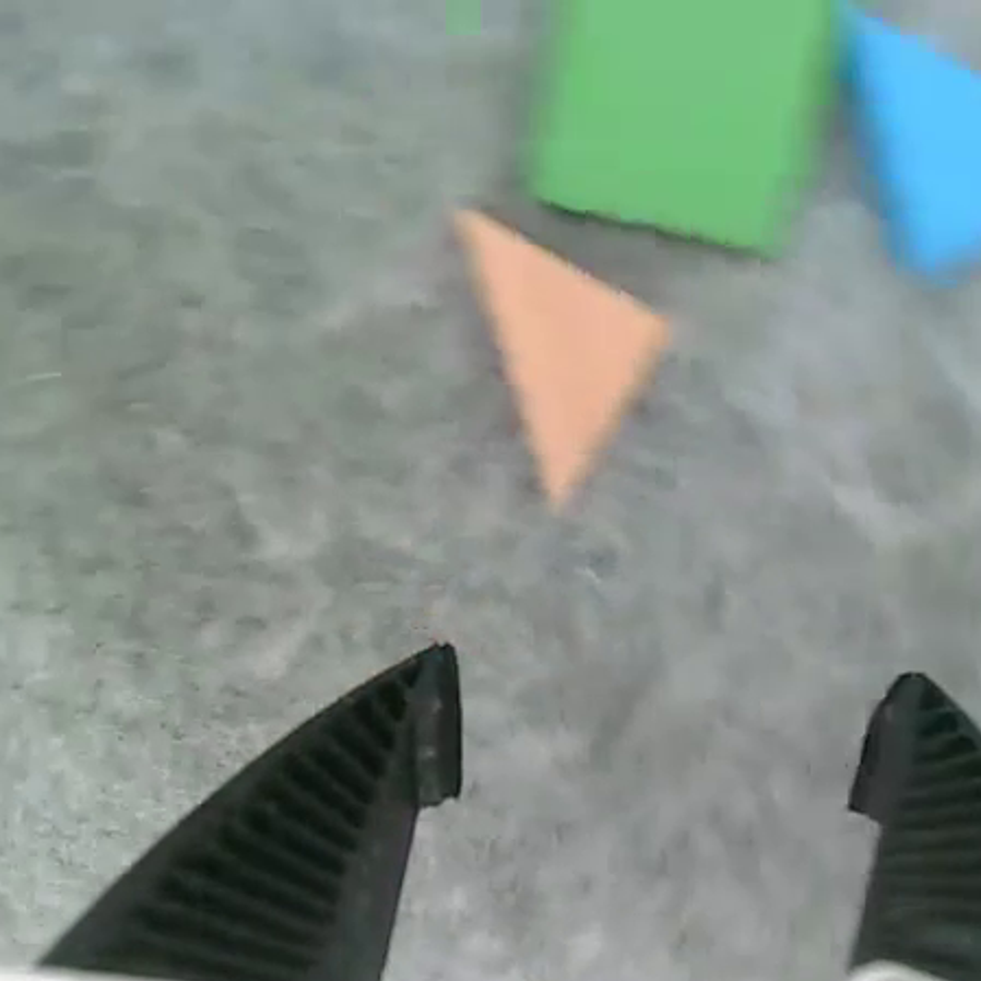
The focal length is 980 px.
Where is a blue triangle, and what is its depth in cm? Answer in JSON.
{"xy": [964, 149], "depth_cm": 13.5}
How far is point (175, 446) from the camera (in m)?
0.161
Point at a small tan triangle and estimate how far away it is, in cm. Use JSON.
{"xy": [566, 348], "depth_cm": 14.9}
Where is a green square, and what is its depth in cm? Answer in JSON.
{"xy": [684, 110], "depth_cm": 13.3}
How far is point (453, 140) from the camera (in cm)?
14.0
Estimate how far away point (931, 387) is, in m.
0.158
